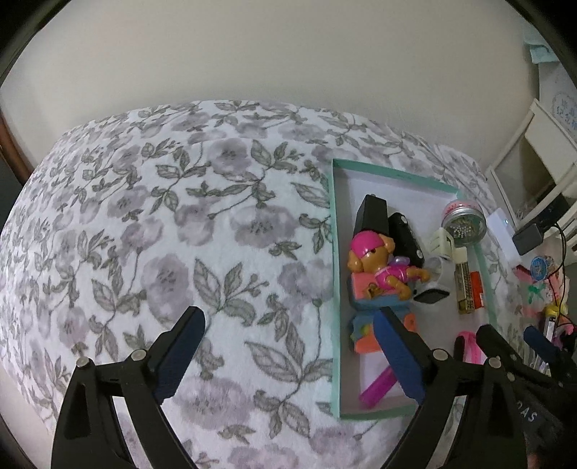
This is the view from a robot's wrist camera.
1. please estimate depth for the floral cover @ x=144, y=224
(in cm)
24.0 cm.
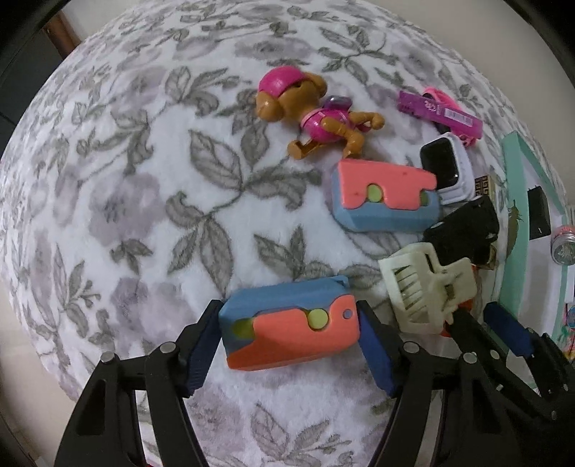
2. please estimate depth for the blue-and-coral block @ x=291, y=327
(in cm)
10.0 cm.
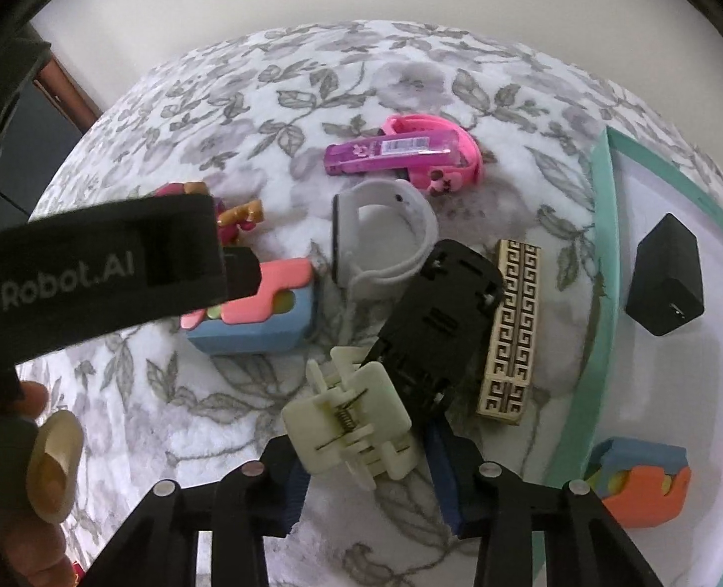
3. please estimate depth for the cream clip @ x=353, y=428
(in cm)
8.4 cm.
